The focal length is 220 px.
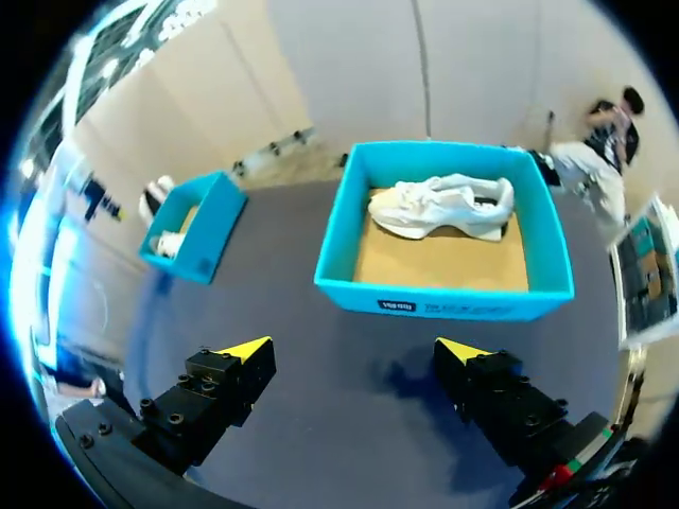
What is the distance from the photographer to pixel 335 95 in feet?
3.85

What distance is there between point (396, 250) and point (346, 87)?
128.2 centimetres

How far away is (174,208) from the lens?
669mm

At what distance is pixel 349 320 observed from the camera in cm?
40.5

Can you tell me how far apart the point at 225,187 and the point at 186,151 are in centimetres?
198.0

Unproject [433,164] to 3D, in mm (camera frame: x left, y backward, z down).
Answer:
(-164, -415, -200)

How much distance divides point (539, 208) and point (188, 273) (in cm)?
80.6

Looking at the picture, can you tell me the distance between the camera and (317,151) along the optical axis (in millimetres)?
1986

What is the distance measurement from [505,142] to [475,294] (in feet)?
5.84

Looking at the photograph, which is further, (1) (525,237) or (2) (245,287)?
(2) (245,287)

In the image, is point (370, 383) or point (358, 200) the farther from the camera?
point (358, 200)

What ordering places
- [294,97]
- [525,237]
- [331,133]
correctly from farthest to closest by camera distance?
[294,97]
[331,133]
[525,237]

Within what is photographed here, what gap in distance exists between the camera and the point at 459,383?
0.262 ft

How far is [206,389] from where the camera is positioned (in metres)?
0.06

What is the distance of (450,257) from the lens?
406 millimetres

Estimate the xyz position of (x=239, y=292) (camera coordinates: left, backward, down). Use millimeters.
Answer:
(285, -497, 78)

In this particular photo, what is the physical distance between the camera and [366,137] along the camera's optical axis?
4.908 feet
